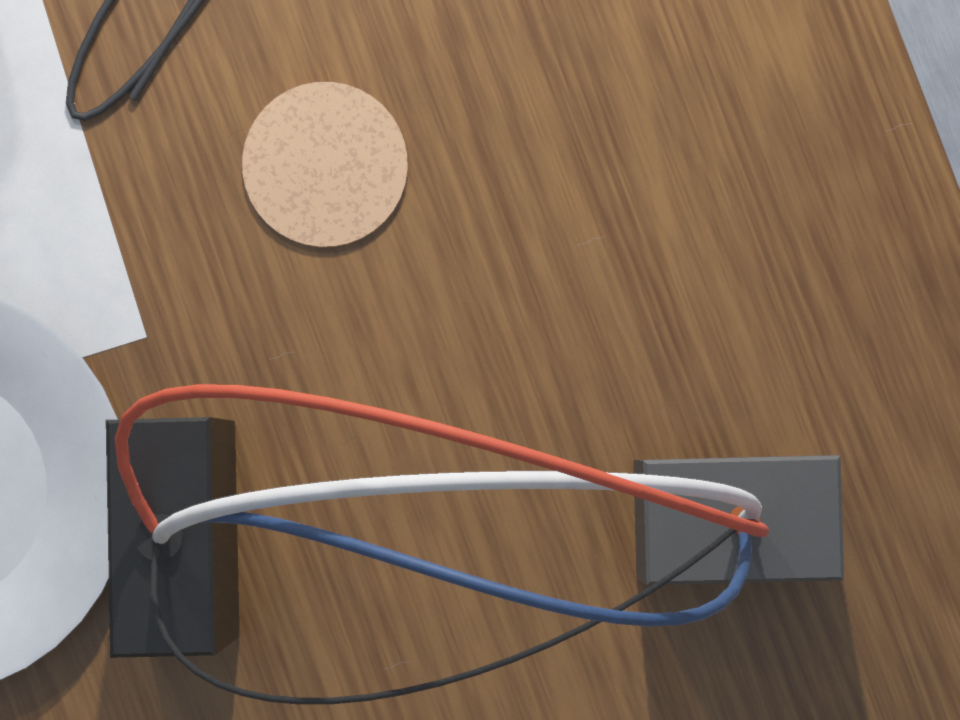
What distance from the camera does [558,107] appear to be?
1462mm

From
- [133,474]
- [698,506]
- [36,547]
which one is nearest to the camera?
[698,506]

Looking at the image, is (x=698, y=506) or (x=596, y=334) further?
(x=596, y=334)

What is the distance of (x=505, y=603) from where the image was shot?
1.45m

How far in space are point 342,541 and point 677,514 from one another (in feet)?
0.81

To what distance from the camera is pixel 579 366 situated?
1.46 metres

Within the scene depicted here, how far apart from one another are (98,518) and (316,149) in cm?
23.9

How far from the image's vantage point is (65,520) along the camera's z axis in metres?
1.44

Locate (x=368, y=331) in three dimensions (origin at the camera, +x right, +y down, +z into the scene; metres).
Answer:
(-0.063, -0.016, 1.457)

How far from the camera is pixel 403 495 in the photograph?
1.45 metres

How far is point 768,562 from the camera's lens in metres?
1.36

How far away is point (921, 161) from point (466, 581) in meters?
0.45

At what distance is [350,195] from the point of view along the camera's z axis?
145.6cm

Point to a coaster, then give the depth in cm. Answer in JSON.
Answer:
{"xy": [324, 164], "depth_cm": 145.7}

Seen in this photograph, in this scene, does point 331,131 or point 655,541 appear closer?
point 655,541

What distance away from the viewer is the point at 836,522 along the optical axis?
136.3 cm

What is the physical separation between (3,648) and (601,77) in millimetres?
462

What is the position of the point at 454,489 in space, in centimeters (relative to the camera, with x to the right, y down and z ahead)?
(-1.2, 6.0, 120.1)
